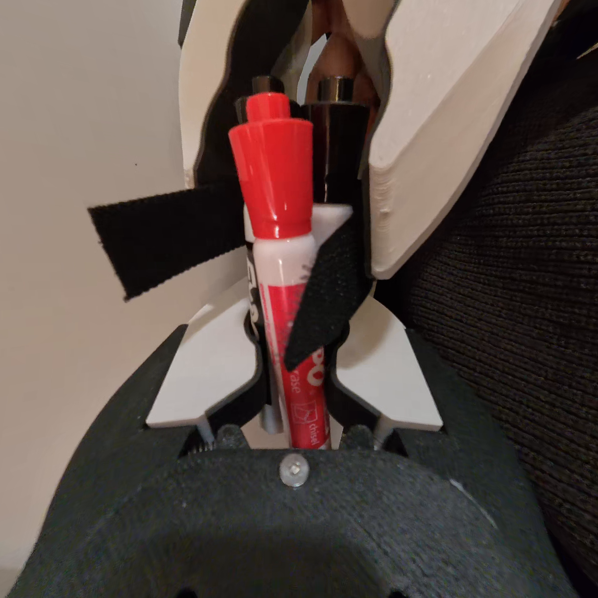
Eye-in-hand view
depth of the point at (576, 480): 4 in
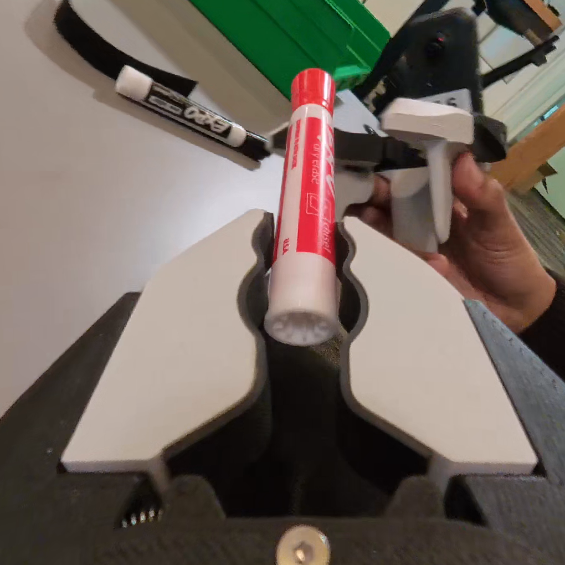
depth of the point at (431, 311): 4 in
